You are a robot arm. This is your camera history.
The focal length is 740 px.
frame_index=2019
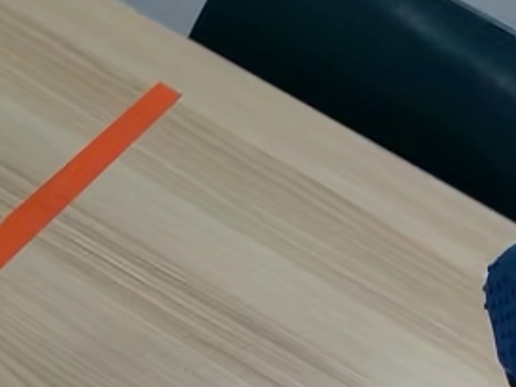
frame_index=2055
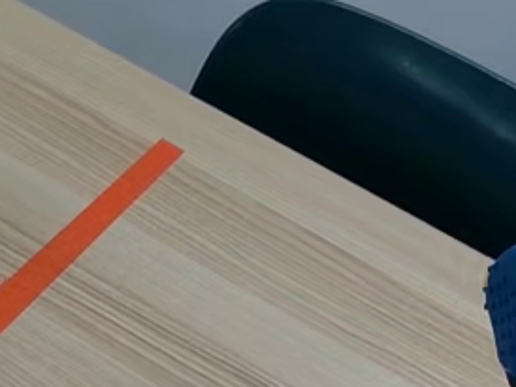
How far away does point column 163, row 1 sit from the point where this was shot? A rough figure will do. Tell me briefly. Somewhere near 1174 millimetres.
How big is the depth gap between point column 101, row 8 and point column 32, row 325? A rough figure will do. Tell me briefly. About 737 millimetres.
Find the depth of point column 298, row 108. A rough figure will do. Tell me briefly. 594 millimetres from the camera.
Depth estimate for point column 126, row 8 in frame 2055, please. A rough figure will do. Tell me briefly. Maybe 1153 millimetres.
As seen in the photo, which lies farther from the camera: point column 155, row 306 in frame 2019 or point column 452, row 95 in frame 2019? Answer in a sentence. Point column 452, row 95 in frame 2019 is further.
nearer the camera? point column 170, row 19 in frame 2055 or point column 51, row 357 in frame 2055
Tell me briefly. Point column 51, row 357 in frame 2055, it seems.
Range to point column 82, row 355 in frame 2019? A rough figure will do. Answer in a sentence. Its depth is about 367 millimetres.
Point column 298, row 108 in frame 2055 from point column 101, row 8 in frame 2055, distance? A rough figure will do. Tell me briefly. About 637 millimetres.
